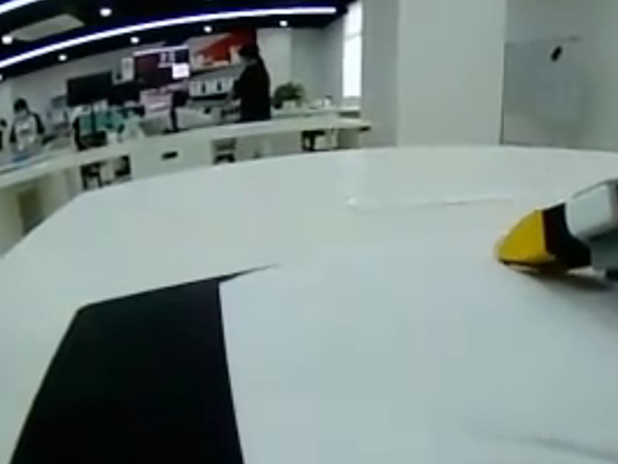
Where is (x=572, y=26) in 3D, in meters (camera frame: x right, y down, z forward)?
(1.785, -1.653, 3.066)

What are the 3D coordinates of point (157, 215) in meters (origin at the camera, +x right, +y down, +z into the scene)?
(-0.196, -0.029, 0.616)

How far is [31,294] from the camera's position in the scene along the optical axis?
0.386 m

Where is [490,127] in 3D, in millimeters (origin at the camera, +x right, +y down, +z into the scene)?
(1133, -726, 3013)

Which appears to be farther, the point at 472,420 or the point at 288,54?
the point at 288,54

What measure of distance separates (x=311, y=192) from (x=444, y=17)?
2.556 m

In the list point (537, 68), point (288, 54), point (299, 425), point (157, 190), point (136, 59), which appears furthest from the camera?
point (288, 54)

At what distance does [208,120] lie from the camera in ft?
15.340

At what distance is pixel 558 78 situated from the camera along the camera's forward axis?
3.054m

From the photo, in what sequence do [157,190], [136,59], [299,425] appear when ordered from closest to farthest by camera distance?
[299,425] → [157,190] → [136,59]

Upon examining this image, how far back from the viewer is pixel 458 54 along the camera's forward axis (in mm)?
2816

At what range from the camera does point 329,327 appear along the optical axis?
25.1 cm

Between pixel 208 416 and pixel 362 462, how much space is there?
73 millimetres

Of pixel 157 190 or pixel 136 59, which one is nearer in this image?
pixel 157 190

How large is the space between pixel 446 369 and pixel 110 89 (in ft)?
19.544

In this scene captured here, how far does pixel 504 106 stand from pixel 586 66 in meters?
0.856

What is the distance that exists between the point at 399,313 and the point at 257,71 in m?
4.673

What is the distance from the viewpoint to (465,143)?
298.6 cm

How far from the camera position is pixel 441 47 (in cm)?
278.1

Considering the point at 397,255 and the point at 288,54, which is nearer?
the point at 397,255

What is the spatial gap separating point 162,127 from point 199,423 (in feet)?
13.382

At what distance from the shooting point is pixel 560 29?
3.183 m

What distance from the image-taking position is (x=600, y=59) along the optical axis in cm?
281.7
